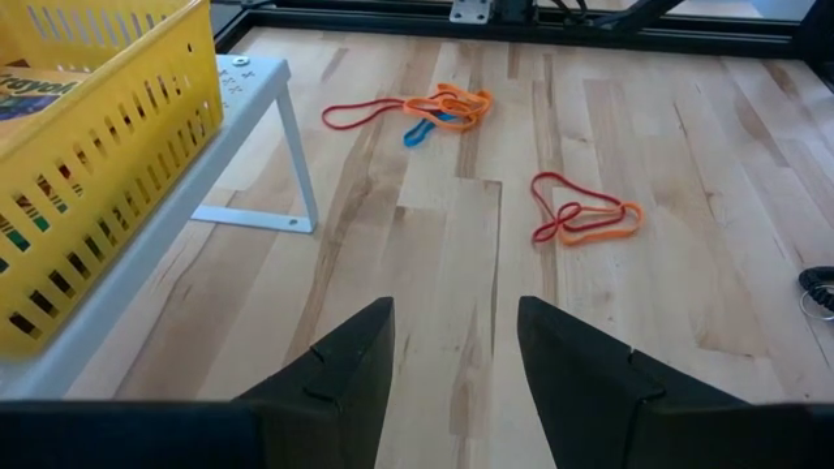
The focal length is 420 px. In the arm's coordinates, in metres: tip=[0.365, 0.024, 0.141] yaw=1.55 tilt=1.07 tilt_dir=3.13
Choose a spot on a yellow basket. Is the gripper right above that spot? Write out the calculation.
Yellow basket: pixel (94, 162)
Going straight down, the gripper lands at: (442, 467)
Offset right in the picture ≈ -0.109 m
Offset up in the picture ≈ 0.043 m
Picture right, in the arm's axes = (cos(yaw), sin(yaw)) = (cos(1.55), sin(1.55)) = (0.021, 1.000)
Picture up, in the arm's axes = (-sin(yaw), cos(yaw)) = (-1.000, 0.021)
Move = offset right × picture right + offset up × picture up = -0.109 × (0.021, 1.000) + 0.043 × (-1.000, 0.021) = (-0.045, -0.108) m
Goal = tip + move = (0.365, 0.024) + (-0.045, -0.108) = (0.320, -0.084) m
Distance to move = √((-0.045)² + (-0.108)²) = 0.117 m
Lined up (within 0.02 m)? 0.117 ≥ 0.02, so no
